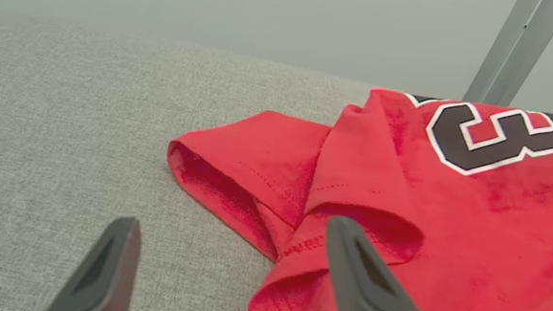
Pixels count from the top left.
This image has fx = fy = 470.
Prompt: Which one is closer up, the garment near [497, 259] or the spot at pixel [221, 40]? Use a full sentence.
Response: Comparing how far the garment near [497, 259] and the spot at pixel [221, 40] are from the camera, the nearer is the garment near [497, 259].

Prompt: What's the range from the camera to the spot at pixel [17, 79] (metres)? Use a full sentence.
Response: From where the picture was taken, the spot at pixel [17, 79] is about 0.297 m away.

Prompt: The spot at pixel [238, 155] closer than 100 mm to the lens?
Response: nope

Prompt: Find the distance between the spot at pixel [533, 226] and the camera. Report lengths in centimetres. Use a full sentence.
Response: The distance from the camera to the spot at pixel [533, 226] is 25.4 cm.

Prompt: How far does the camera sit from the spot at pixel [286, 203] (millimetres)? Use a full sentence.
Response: The spot at pixel [286, 203] appears at a camera distance of 230 mm.

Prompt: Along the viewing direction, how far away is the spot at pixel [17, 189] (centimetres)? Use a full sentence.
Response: Looking through the camera, the spot at pixel [17, 189] is about 21.4 cm away.

